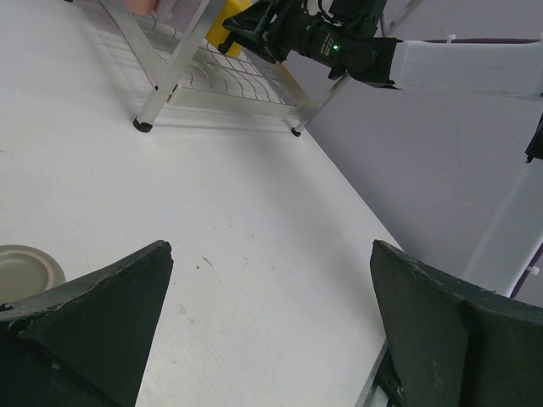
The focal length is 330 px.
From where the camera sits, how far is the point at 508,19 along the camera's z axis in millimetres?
589

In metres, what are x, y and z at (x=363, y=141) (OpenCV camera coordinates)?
(0.214, -0.154, 0.777)

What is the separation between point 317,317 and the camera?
1.417ft

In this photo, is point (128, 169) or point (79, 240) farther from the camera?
point (128, 169)

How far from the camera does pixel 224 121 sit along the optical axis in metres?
0.576

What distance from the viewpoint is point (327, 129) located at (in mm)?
816

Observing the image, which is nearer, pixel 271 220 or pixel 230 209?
pixel 230 209

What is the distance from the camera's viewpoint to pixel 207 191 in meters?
0.442

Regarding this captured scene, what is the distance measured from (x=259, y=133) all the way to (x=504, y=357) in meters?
0.599

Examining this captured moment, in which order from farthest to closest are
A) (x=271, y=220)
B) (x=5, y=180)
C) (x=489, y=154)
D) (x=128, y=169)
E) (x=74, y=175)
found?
(x=489, y=154)
(x=271, y=220)
(x=128, y=169)
(x=74, y=175)
(x=5, y=180)

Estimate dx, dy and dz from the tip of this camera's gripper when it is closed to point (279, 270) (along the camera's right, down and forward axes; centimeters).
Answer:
(1.0, 6.6, 28.9)

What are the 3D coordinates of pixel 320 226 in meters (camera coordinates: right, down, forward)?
(0.083, 0.034, 0.572)

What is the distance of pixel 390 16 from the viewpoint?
68.1cm

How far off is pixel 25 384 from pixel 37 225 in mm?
262

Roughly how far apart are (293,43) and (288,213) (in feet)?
0.872

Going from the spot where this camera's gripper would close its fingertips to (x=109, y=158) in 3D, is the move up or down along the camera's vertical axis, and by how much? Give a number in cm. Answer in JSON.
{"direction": "up", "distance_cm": 7.1}

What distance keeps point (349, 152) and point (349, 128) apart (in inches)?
2.20

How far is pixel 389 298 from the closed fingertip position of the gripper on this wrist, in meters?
0.054

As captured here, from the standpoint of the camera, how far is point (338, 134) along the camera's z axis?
0.805 meters

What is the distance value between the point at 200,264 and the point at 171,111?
0.835 feet

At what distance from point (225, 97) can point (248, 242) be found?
0.209 meters

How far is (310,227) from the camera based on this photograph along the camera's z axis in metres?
0.549

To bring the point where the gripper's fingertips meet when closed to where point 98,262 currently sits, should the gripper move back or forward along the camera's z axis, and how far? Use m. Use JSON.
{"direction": "forward", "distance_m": 0.144}

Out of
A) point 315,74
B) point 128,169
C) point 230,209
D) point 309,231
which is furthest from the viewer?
point 315,74

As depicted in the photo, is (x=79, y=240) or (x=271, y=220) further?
(x=271, y=220)

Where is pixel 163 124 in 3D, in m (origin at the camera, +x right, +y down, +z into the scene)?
(-0.152, -0.116, 0.465)

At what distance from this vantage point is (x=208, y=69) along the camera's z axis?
0.658m
